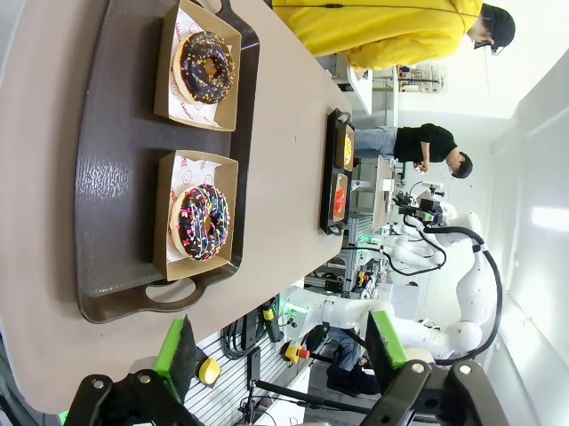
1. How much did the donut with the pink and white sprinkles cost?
The photo can't tell its price.
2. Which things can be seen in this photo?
Donuts in cardboard boxes, dark trays, a table, white robot arms, black and green gripper fingers, cables and people.
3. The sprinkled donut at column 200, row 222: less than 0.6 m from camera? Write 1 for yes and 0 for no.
1
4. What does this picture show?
A sideways view from a gripper shows a dark tray holding two boxed donuts with sprinkles on a table, with white robot arms and people in the background.
